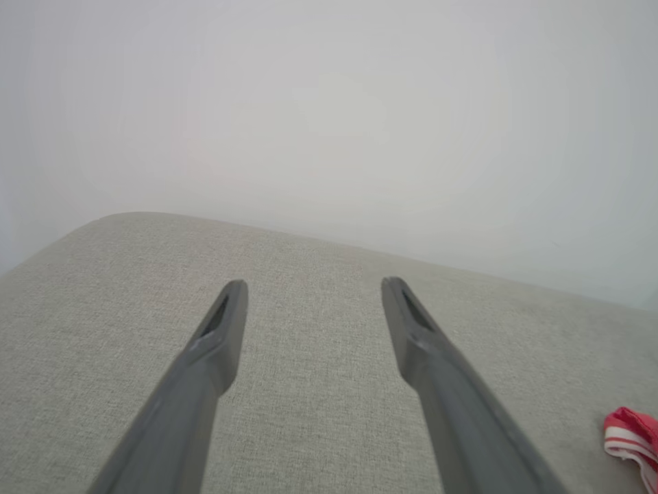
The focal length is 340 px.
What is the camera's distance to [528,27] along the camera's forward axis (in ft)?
1.579

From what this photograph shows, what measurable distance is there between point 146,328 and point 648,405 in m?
0.433

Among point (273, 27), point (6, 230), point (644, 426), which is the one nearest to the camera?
point (644, 426)

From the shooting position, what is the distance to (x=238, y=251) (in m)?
0.401

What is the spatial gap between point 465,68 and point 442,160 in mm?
146

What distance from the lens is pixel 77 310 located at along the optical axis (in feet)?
0.897

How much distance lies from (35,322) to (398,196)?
53.4 cm

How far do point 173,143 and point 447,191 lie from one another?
0.494 m

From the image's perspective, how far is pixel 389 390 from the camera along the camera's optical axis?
255mm

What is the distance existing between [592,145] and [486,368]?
0.505 meters

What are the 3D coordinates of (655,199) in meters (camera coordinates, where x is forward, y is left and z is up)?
(0.620, -0.611, 0.089)

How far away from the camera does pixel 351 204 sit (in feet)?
2.050

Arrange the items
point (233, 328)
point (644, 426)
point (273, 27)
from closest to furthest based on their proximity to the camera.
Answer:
point (233, 328) → point (644, 426) → point (273, 27)

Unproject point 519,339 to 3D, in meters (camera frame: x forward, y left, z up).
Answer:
(0.339, -0.188, -0.091)

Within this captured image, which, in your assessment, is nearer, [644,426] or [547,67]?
[644,426]

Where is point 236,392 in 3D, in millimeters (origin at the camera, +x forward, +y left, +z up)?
(231, 64, -100)

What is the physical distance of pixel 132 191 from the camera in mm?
613

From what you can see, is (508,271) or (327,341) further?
(508,271)

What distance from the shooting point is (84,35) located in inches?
19.22

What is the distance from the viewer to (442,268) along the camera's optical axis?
0.459 m

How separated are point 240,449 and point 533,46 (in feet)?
2.064

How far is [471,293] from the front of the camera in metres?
0.406

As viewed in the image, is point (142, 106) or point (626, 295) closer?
point (142, 106)
